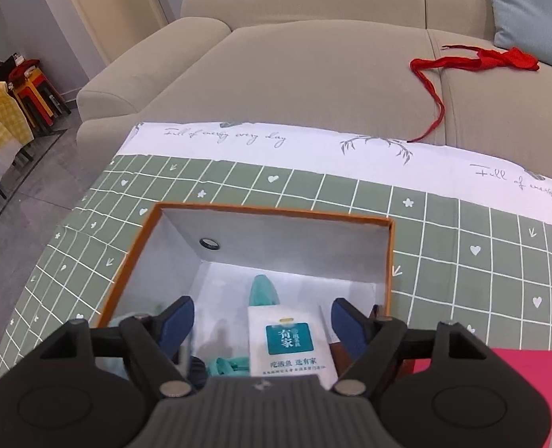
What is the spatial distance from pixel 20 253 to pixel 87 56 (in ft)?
4.929

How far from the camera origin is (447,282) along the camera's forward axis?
27.5cm

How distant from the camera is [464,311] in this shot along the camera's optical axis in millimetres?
252

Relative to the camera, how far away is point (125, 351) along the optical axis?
82 millimetres

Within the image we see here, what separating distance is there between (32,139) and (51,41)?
30.92 inches

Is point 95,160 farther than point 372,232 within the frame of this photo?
Yes

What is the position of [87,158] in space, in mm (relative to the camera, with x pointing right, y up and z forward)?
(-585, 211, 779)

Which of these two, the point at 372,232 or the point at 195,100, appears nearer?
the point at 372,232

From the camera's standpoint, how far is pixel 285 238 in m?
0.260

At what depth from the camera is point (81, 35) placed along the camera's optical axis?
1494 millimetres

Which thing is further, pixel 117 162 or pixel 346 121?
pixel 117 162

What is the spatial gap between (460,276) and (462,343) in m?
0.242

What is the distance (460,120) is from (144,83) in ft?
2.571

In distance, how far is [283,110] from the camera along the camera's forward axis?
51.3cm

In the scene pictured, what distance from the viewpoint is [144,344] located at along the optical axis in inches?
3.04

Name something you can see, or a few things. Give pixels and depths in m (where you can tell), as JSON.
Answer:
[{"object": "beige sofa", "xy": [308, 65], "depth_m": 0.601}, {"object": "white tissue pack", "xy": [288, 342], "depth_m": 0.231}, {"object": "green checked tablecloth", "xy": [467, 263], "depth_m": 0.281}, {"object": "red ribbon", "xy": [479, 59], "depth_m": 0.458}, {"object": "orange-rimmed box", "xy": [268, 213], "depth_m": 0.235}, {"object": "light blue cushion", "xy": [538, 13]}]

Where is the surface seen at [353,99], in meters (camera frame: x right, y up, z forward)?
(0.142, 0.226, 0.496)

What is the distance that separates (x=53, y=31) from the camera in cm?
135.0
